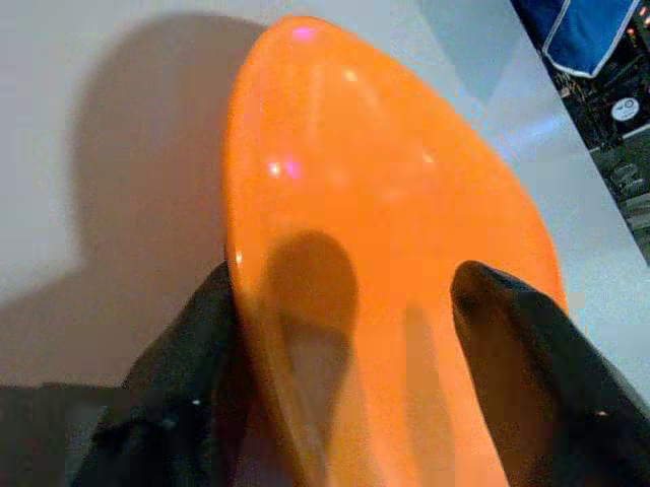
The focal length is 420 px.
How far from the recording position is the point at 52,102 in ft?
0.28

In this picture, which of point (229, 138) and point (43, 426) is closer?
point (43, 426)

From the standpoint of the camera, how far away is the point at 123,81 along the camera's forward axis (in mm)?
98

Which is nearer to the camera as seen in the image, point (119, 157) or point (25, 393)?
point (25, 393)

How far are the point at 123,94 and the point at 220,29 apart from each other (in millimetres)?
42

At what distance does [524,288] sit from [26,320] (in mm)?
92

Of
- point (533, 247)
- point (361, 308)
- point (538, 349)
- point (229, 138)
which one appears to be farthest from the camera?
point (533, 247)

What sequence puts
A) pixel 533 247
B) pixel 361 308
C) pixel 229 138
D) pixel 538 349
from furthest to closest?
pixel 533 247 > pixel 361 308 > pixel 229 138 > pixel 538 349

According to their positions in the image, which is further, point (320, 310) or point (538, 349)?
point (320, 310)

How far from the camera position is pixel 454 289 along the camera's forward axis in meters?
0.10

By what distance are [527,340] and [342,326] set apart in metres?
0.05

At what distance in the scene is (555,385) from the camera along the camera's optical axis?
0.06m

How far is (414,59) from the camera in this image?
234 millimetres

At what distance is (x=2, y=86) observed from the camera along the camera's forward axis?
3.18 inches

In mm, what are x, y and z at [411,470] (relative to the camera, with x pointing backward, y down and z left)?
(-104, 57, -21)

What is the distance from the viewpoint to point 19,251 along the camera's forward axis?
7.4 centimetres

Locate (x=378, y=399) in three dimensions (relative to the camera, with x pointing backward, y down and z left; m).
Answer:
(-0.111, 0.042, -0.013)

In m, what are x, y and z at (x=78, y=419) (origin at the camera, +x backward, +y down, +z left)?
(-0.069, 0.030, 0.042)

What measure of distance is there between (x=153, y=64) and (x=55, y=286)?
61mm

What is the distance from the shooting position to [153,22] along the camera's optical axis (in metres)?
0.11

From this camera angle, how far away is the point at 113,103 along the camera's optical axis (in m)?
0.09

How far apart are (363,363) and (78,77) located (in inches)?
3.86

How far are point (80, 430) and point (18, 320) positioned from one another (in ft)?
0.07
